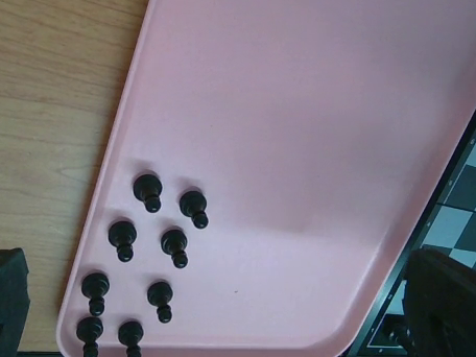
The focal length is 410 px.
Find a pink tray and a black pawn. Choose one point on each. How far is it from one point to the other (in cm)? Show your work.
Pink tray: pixel (329, 26), depth ≈ 22.7 cm
Black pawn: pixel (173, 240), depth ≈ 23.7 cm
Difference across the image ≈ 15.0 cm
Depth difference = 23.7 − 22.7 = 1.0 cm
Straight-line distance = √(difference across the image² + depth difference²) = √(15.0² + 1.0²) = 15.0 cm
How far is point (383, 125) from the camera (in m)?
0.261
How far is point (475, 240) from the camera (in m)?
0.309
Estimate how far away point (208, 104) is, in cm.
22.1
